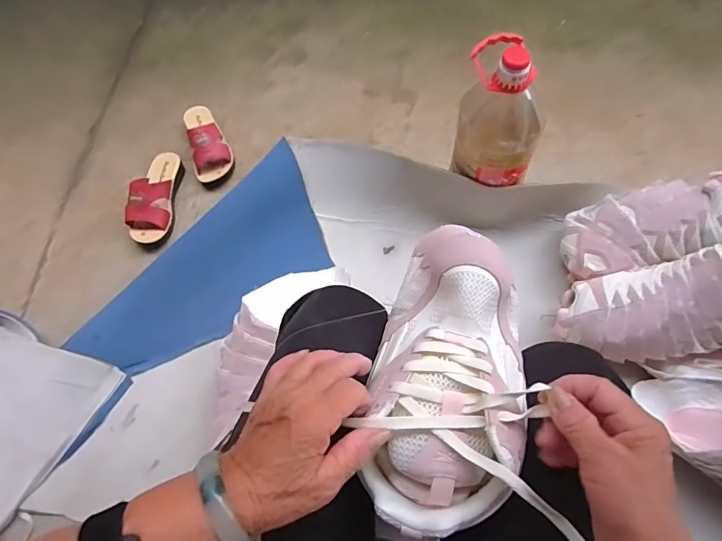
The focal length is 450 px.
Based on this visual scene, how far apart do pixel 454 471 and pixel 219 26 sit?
1.38m

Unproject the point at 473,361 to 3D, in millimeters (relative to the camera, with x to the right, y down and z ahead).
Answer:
(85, 68, 325)

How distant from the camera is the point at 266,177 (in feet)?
3.02

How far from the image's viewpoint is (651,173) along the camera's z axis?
0.99 meters

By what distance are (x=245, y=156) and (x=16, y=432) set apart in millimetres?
681

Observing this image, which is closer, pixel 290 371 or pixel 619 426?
pixel 619 426

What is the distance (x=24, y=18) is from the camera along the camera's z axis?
1.32 meters

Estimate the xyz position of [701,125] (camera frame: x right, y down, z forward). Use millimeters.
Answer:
(847, -361, 1049)

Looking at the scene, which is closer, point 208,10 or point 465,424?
point 465,424

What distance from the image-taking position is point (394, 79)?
3.802 ft

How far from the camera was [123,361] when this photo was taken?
85.1 centimetres

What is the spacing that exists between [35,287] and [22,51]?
72.6 cm

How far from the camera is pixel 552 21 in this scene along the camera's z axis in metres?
1.25

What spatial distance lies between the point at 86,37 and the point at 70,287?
0.76 metres

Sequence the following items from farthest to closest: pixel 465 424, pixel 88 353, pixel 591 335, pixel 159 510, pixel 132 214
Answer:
pixel 132 214
pixel 88 353
pixel 591 335
pixel 465 424
pixel 159 510

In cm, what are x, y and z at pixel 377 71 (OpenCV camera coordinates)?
(4.7, -52.1, 117.4)

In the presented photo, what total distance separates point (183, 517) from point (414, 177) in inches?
29.97

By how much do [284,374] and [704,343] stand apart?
27.90 inches

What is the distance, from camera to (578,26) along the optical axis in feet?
4.11

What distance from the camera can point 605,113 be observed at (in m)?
1.09

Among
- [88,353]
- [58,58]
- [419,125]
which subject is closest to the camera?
[88,353]

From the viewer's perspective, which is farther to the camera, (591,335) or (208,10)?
(208,10)

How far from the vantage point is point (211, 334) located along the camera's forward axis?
0.88 m
